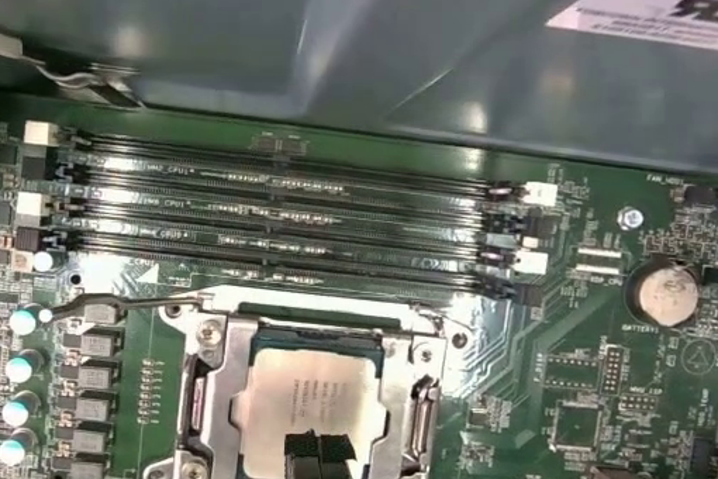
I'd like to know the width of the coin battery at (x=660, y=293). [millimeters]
about 24 millimeters
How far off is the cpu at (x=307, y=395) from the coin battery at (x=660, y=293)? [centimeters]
about 12.2 centimeters
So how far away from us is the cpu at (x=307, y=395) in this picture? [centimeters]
about 17.7 centimeters
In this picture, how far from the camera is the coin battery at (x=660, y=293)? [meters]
about 0.182 meters
